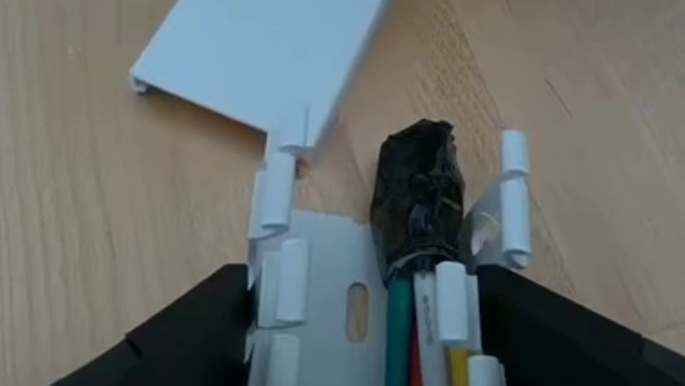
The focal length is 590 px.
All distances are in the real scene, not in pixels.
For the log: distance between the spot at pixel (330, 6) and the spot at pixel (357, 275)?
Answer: 3.1 inches
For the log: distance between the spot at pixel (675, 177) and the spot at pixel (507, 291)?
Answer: 3.3 inches
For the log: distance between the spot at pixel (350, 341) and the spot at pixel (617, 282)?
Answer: 2.5 inches
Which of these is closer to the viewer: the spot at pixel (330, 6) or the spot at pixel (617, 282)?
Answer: the spot at pixel (617, 282)
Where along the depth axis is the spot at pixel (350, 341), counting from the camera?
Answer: 5.0 inches
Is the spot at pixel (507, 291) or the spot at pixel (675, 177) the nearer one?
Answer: the spot at pixel (507, 291)
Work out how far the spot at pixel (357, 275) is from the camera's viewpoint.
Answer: 5.3 inches
